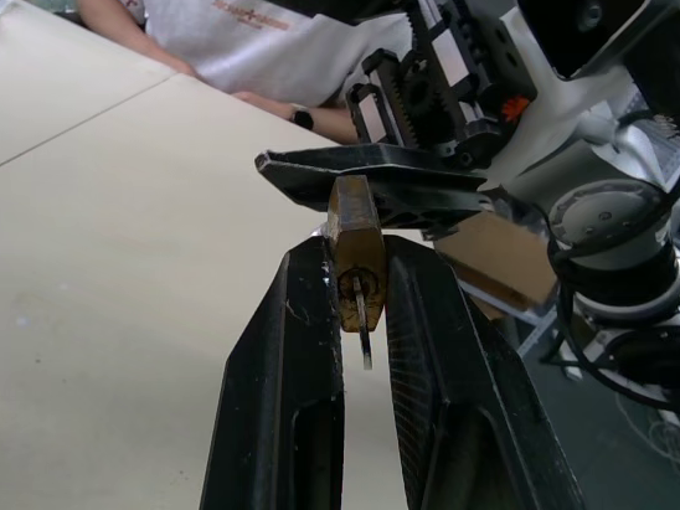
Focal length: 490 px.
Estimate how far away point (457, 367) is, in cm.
6.1
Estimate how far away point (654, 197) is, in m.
0.224
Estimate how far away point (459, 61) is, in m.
0.140
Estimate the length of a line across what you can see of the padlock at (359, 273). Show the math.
Physical size: about 3.4 cm
Edges: (343, 177), (370, 332)
Apparent size = sqrt((370 - 343)^2 + (332 - 177)^2) = 157 px
